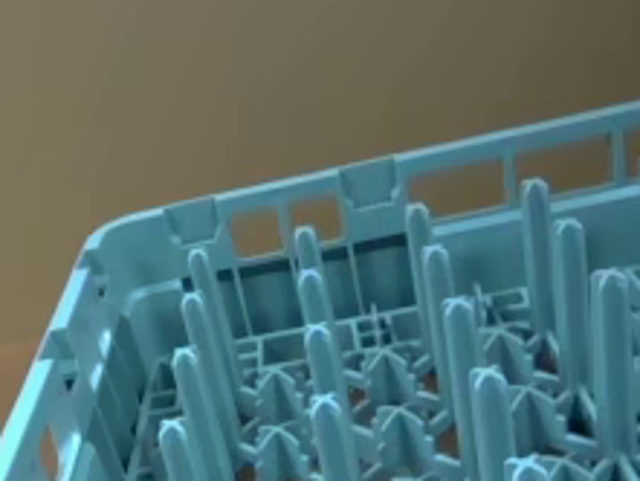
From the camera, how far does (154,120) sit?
58.1cm

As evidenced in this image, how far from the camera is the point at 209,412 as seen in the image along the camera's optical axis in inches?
14.64

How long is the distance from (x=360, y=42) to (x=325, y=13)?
0.087 ft

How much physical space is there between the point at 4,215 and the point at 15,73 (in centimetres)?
9.4

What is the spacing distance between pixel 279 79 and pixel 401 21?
75 millimetres

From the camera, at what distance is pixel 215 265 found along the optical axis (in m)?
0.517

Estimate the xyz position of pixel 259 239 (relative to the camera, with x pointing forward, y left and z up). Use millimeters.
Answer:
(522, 35, 1)

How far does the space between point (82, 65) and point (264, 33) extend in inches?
4.35

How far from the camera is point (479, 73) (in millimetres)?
583

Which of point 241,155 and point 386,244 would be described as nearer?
point 386,244

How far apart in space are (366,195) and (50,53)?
212 mm

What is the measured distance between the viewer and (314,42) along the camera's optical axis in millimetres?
571

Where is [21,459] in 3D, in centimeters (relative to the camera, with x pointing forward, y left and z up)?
(30.6, 10.2, -7.5)

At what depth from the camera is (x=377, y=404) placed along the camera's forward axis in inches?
18.02

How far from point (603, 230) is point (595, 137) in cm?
4.7

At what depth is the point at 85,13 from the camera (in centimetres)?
55.5

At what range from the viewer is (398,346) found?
490 millimetres

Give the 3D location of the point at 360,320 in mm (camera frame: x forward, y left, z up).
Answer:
(525, -20, -44)

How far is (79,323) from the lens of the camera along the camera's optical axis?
0.415m
